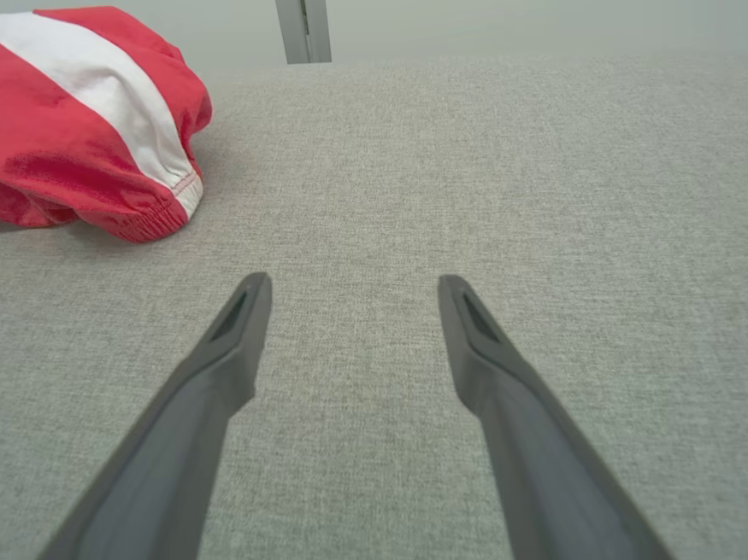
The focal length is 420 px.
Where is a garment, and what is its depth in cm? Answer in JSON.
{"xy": [75, 97], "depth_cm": 18.7}
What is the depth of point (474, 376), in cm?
8.2
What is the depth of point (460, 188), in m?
0.22
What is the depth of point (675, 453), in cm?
12.7
